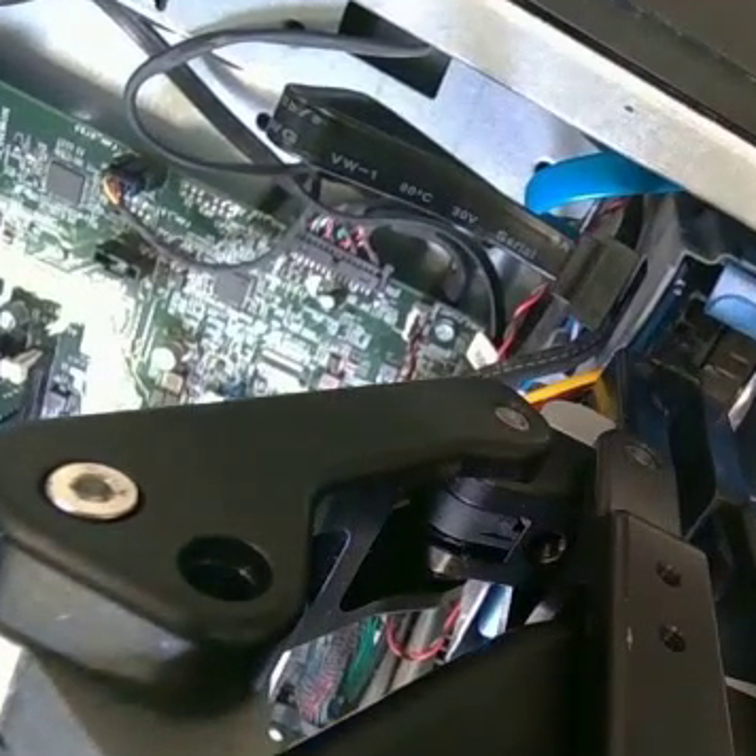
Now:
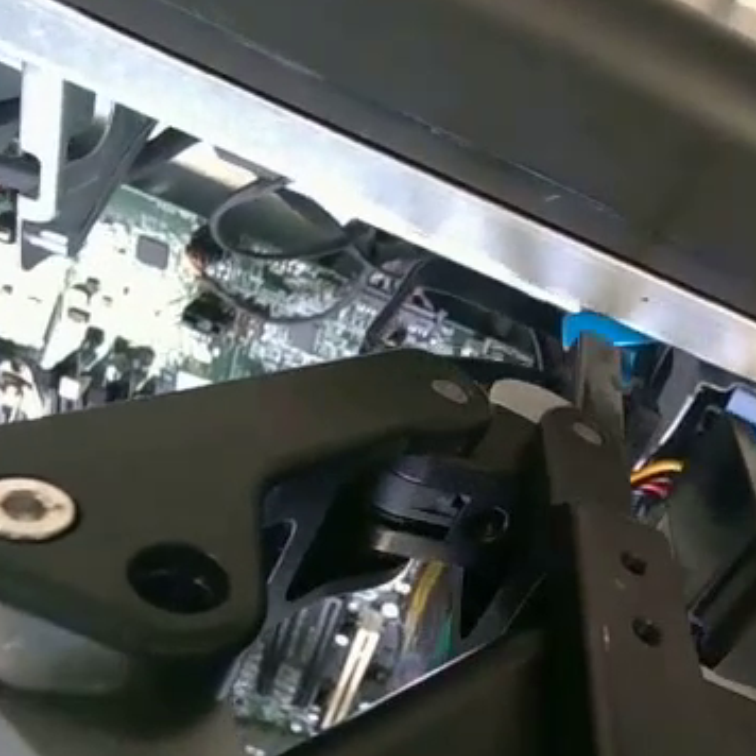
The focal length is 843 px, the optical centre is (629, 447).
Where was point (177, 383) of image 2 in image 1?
[84, 339]
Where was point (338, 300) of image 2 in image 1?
[273, 249]
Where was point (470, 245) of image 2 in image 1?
[422, 23]
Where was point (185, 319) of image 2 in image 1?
[98, 260]
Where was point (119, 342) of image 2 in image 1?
[20, 291]
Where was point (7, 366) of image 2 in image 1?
out of view
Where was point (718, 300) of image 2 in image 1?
[714, 117]
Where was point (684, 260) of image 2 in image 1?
[677, 57]
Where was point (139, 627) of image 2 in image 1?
on the gripper
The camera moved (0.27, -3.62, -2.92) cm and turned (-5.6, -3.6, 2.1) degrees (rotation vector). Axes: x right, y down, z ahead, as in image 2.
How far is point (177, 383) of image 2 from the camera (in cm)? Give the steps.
Same point in image 1: (84, 339)
Lens distortion: small
Without the rotation = (84, 339) rotated by (5.6, 3.6, -2.1) degrees = (143, 278)
Shift in y = 278 − 383 = -105 px
Pixels from centre = 278 − 447 = -169 px
Depth = (focal length × move down − pixels from centre × move ahead) / shift = (843 × (-3.62) − (-169) × (-2.92)) / (-105) = (-3051.66 − 493.48) / (-105) = -3545.14 / (-105) = 33.8 cm
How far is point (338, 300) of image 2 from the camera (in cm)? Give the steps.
Same point in image 1: (273, 249)
Lens distortion: small
Without the rotation = (273, 249) rotated by (5.6, 3.6, -2.1) degrees = (317, 178)
Shift in y = 178 − 300 = -122 px
Pixels from centre = 178 − 447 = -269 px
Depth = (focal length × move down − pixels from centre × move ahead) / shift = (843 × (-3.62) − (-269) × (-2.92)) / (-122) = (-3051.66 − 785.48) / (-122) = -3837.14 / (-122) = 31.5 cm
